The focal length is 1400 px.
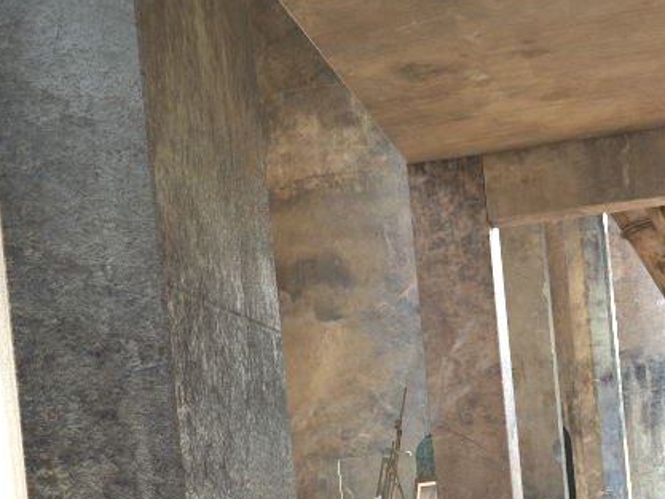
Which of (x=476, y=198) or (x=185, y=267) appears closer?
(x=185, y=267)

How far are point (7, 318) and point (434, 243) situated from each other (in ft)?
38.9

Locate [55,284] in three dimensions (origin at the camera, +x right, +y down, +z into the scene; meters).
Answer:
(-0.74, 0.10, 3.83)

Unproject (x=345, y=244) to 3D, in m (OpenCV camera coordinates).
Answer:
(0.23, -0.06, 25.76)

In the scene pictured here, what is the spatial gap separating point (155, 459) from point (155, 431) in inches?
3.0

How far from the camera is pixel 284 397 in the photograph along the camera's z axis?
4.75 metres

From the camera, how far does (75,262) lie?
3827 mm

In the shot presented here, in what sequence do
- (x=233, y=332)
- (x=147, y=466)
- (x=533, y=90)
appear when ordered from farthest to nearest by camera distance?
(x=533, y=90) → (x=233, y=332) → (x=147, y=466)

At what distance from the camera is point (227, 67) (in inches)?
183

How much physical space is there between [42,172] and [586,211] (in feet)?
26.3

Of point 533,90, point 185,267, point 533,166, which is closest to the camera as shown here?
point 185,267

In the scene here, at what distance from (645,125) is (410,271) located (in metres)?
14.9

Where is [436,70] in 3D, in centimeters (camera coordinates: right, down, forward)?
(67, -111, 946)

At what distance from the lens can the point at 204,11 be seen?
4.50 m

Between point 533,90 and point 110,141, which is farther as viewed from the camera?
point 533,90

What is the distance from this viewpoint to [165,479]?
3.67 m

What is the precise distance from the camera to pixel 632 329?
24233mm

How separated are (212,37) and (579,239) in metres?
13.2

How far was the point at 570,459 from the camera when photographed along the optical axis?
24.8 metres

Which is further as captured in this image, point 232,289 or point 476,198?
point 476,198

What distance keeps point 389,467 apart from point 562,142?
4335cm

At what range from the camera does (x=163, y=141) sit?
12.9 ft

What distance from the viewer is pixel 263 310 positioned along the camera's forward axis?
466cm
